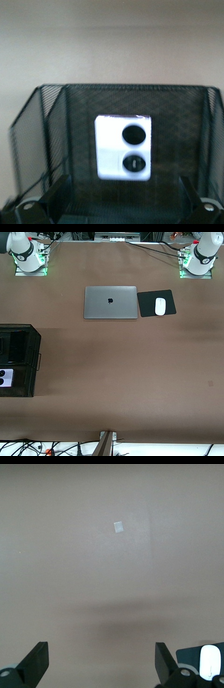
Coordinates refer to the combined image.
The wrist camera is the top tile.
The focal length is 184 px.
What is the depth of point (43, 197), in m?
0.115
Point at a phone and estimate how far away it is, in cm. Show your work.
Pixel: (123, 147)
Endpoints: (96, 148), (150, 148)
Size in the image = 150 - 96 = 54 px
True size ≈ 9.3 cm
Depth = focal length * true size / size in the image = 184 * 9.3 / 54 = 31.7 cm
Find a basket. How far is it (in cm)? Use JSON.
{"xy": [217, 141], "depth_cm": 23.9}
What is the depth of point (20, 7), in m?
0.307
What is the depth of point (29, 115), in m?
0.235
